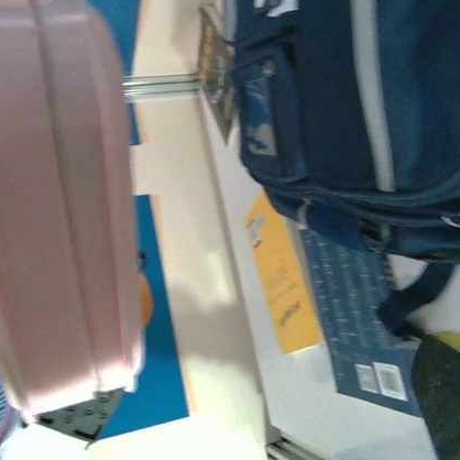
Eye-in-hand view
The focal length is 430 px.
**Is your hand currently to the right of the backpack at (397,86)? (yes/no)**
no

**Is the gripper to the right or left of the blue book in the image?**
left

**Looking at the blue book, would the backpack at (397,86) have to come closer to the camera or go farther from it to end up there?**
farther

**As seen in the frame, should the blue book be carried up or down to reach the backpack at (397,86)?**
up

